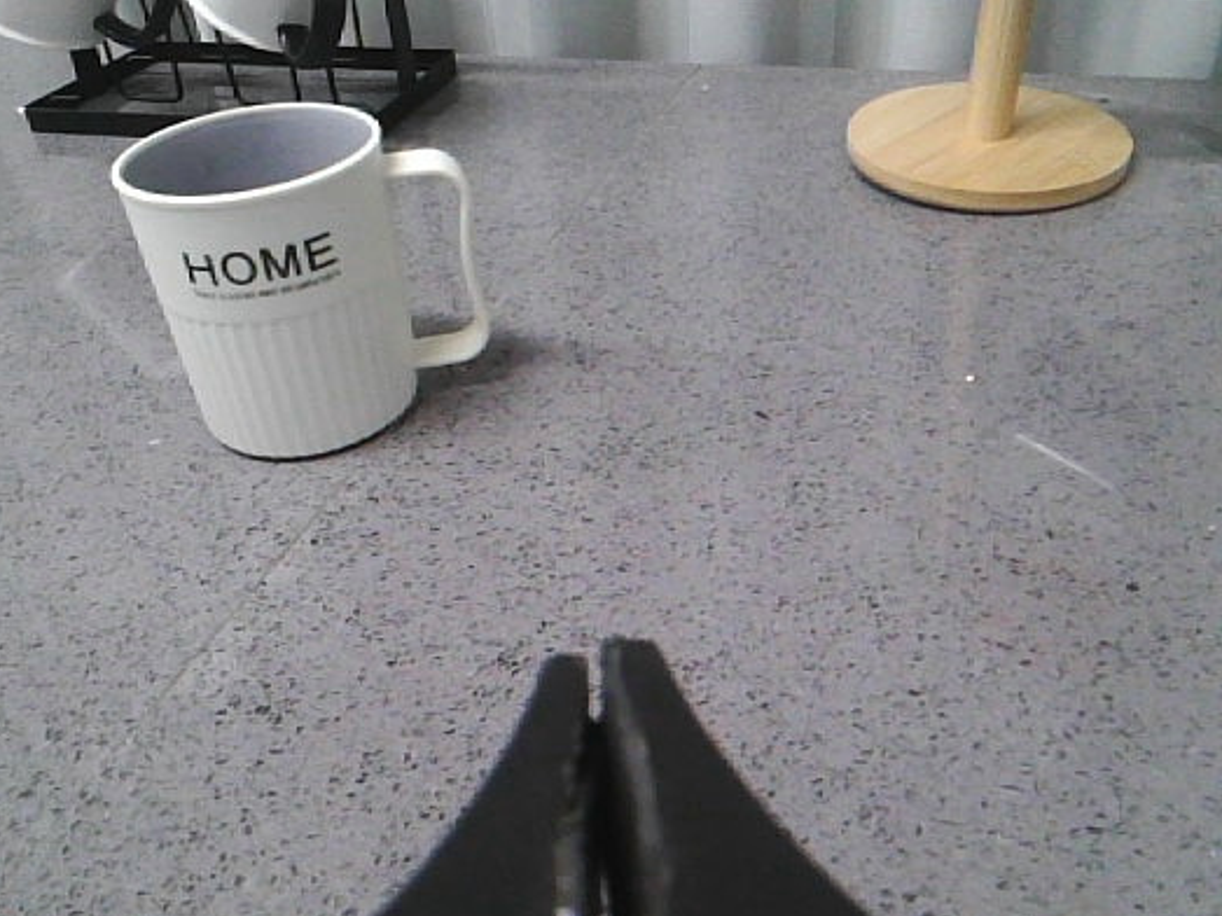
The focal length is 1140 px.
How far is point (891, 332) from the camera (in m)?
0.411
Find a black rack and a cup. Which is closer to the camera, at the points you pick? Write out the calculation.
Black rack: at (134, 94), depth ≈ 70.4 cm
Cup: at (258, 211), depth ≈ 32.0 cm
Compare the depths: 32.0 < 70.4
Closer: cup
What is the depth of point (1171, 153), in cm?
51.6
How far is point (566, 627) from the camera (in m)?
0.302
